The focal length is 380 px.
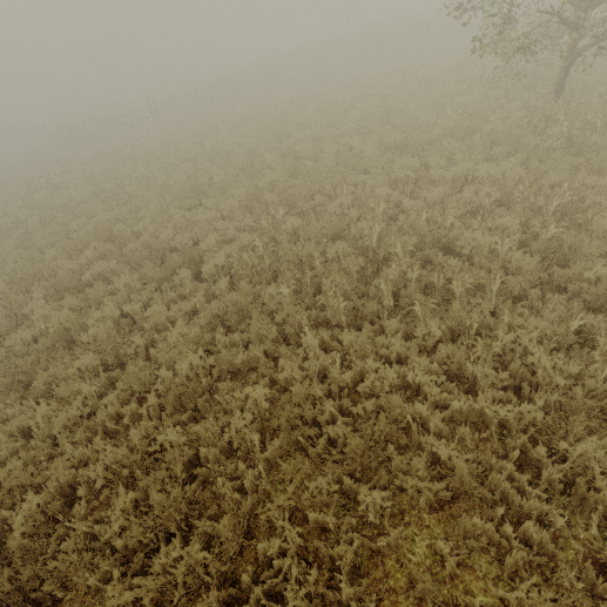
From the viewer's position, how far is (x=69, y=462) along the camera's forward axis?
530cm

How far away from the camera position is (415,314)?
5.95m

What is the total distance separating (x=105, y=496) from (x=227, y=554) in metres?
2.39

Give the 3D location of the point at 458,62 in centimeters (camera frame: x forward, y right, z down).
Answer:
(1965, 802, -1255)

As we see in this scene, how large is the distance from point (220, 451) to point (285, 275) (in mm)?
3453

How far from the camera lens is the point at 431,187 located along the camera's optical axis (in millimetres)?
9437

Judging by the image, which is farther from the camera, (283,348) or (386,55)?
(386,55)

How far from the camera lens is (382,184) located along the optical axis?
10.3 metres

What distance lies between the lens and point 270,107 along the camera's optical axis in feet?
70.2

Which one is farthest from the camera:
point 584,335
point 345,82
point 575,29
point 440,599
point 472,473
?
point 345,82

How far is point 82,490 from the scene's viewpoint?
500cm

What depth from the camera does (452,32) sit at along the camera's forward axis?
28.2 meters

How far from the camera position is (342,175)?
11.5m

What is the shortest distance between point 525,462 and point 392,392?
62.2 inches

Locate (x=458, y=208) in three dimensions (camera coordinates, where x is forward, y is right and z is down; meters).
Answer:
(8.55, 3.44, -2.14)

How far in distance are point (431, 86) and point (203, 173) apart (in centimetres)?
1104

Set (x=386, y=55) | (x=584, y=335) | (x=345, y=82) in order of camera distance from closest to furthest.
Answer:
(x=584, y=335) → (x=345, y=82) → (x=386, y=55)

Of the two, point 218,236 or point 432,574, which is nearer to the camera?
point 432,574

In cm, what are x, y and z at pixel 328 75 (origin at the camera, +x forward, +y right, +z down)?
(2665, 172, -1640)

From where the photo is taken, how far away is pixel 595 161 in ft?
27.2
